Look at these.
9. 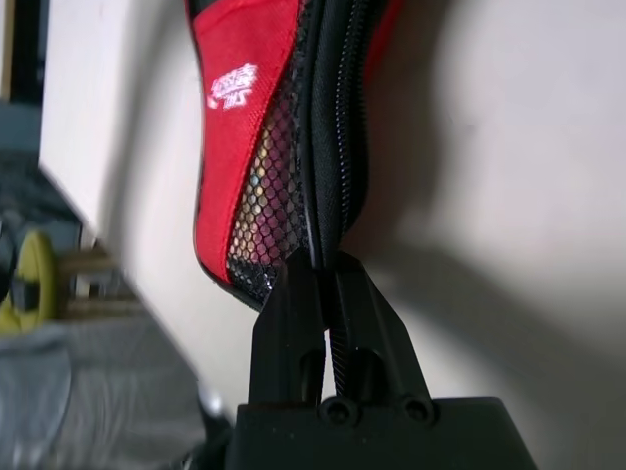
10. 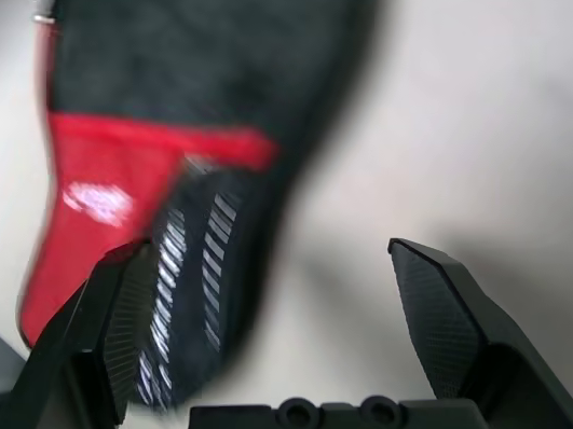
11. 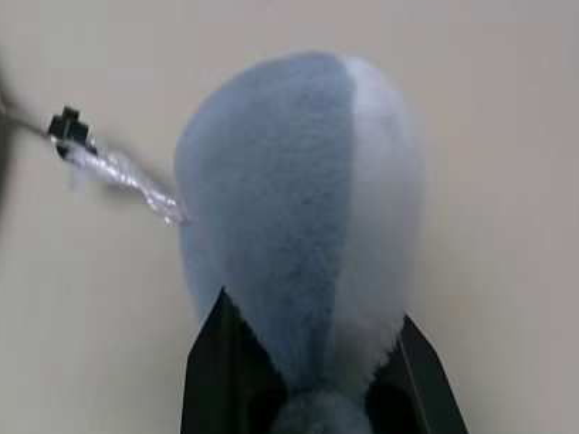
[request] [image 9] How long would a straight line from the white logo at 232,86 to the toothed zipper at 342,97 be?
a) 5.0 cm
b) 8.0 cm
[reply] a) 5.0 cm
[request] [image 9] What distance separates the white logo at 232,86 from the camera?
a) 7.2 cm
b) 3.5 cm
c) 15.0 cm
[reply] c) 15.0 cm
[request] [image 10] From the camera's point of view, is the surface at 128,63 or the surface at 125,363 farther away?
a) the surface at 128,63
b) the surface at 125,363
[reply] a) the surface at 128,63
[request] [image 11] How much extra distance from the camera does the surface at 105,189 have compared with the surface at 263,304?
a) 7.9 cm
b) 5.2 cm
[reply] a) 7.9 cm
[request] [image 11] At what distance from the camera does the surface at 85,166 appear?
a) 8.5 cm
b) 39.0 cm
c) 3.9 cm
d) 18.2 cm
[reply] d) 18.2 cm
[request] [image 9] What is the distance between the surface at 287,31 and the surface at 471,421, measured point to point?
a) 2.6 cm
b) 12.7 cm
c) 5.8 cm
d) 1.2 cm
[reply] b) 12.7 cm
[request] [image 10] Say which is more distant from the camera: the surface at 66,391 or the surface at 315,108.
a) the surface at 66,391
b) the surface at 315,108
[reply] b) the surface at 315,108
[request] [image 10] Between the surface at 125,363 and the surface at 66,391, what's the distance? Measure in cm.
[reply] 1.9 cm
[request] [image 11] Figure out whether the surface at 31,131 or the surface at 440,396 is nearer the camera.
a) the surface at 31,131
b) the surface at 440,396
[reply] b) the surface at 440,396
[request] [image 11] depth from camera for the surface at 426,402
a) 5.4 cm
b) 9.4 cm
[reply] b) 9.4 cm
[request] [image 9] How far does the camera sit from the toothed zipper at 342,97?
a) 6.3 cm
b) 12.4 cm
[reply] b) 12.4 cm
